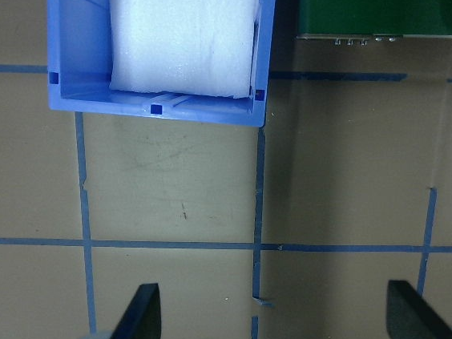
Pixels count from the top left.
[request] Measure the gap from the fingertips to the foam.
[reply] The gap is 35 cm.
